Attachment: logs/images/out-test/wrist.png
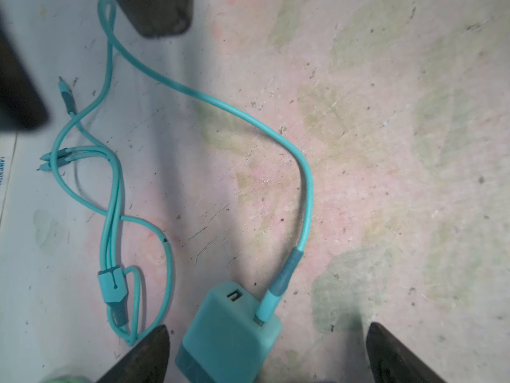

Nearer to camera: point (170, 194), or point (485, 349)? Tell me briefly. Point (485, 349), I think.
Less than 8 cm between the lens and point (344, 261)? No
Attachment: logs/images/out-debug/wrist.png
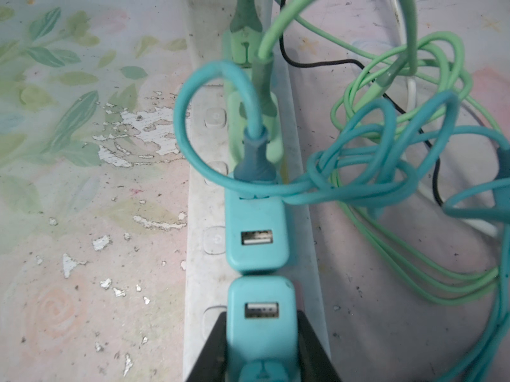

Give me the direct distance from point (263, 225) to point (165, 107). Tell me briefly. Just about 16.7 cm.
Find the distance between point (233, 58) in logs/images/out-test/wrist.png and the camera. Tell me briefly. 14.3 cm, roughly.
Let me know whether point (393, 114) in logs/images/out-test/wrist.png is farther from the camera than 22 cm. No
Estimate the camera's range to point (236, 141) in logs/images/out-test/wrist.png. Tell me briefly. Depth: 13.7 cm.
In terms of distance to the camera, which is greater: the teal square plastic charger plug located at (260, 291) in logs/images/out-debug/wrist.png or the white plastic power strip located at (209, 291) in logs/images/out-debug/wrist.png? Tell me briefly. The white plastic power strip, by depth.
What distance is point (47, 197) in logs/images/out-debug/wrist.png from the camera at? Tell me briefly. Roughly 17.0 cm.
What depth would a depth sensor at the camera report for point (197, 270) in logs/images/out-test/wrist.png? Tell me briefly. That's 14.1 cm.
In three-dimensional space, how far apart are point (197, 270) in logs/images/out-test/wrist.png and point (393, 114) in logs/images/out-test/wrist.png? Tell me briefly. Somewhere around 13.8 cm.
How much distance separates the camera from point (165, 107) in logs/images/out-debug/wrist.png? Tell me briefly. About 20.1 cm from the camera.
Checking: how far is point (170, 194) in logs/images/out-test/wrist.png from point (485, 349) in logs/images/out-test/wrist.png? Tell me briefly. Roughly 18.2 cm.
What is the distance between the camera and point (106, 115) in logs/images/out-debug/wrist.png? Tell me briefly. I'd estimate 19.8 cm.
